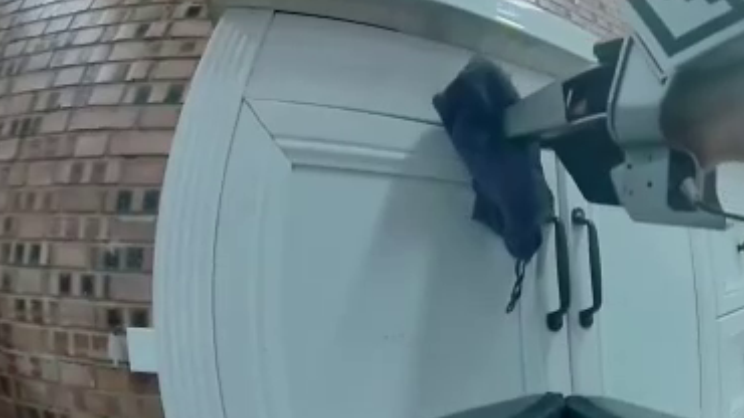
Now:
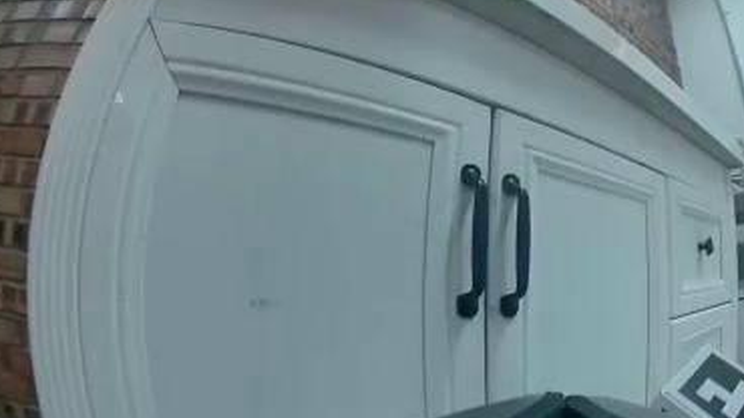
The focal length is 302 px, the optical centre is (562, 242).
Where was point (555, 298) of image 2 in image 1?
[621, 307]
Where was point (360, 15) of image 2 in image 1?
[438, 82]
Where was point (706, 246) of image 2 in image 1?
out of view
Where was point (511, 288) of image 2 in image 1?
[588, 303]
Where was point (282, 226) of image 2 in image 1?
[405, 271]
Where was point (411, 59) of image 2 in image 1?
hidden
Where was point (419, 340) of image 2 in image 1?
[519, 352]
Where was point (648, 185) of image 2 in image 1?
hidden
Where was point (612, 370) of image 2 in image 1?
[670, 367]
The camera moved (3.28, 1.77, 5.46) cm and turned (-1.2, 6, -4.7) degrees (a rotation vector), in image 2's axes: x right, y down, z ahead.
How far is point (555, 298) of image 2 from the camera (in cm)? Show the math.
In image 1: (621, 307)
Lens distortion: small
Corrected for the turn = (621, 307) rotated by (1.2, -6, 4.7) degrees = (583, 303)
Disparity in x = 583 - 555 = 28 px
Pixels from centre = 583 - 562 = 21 px
Depth = (focal length · move right - pixels from centre · move ahead) / disparity = (302 · 3.28 - 21 · 5.46) / 28 = (990.56 - 114.66) / 28 = 875.9 / 28 = 31.3 cm
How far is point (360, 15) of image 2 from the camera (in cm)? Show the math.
In image 1: (438, 82)
Lens distortion: too large to triangulate
Depth by eye ≈ 18.3 cm
